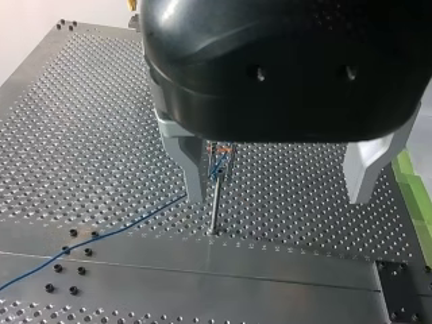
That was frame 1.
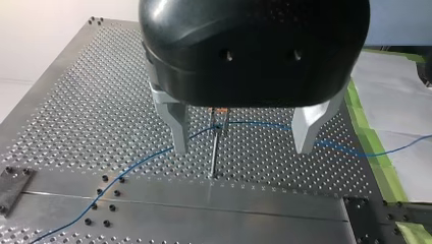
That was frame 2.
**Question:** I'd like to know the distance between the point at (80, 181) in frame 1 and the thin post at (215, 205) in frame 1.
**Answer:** Around 23.9 cm.

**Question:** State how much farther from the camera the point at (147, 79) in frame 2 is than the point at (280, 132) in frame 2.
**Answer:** Around 11.0 cm.

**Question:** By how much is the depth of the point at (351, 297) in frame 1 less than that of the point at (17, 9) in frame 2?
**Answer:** 95.9 cm.

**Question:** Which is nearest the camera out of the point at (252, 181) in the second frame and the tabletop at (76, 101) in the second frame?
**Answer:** The point at (252, 181) in the second frame.

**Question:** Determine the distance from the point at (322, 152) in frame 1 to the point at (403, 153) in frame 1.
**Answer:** Around 17.3 cm.

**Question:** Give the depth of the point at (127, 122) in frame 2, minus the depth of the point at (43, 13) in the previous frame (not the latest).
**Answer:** -90.2 cm.

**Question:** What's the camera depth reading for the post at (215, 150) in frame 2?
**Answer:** Around 55.5 cm.

